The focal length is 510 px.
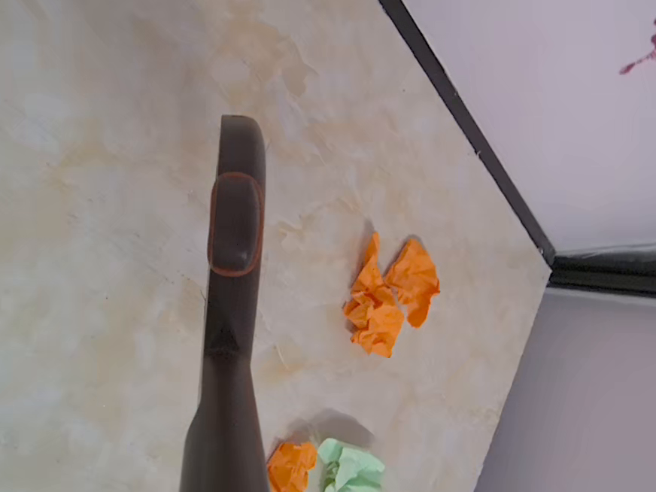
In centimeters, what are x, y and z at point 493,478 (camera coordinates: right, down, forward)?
(19.1, 26.4, 64.2)

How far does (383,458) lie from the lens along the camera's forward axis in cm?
46.1

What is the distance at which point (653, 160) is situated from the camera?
0.56 m

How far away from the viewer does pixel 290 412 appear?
379 millimetres

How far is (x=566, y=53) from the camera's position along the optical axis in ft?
1.60

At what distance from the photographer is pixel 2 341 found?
0.23m

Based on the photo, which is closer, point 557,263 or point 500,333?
point 500,333

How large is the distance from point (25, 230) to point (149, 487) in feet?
0.55

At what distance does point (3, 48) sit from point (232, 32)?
0.14 m

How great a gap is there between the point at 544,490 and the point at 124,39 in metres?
0.61

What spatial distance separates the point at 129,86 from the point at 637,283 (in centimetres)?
61.0

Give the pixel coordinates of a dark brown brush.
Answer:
(232, 321)

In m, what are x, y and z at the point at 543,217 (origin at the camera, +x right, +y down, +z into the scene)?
(0.250, -0.029, 0.676)

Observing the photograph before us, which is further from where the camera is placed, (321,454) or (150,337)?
(321,454)

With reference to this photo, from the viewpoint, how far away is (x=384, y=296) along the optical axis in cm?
41.4

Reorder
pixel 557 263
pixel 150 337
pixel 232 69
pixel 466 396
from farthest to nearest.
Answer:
pixel 557 263 > pixel 466 396 > pixel 232 69 > pixel 150 337

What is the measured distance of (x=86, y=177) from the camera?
0.27m

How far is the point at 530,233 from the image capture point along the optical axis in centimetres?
63.4
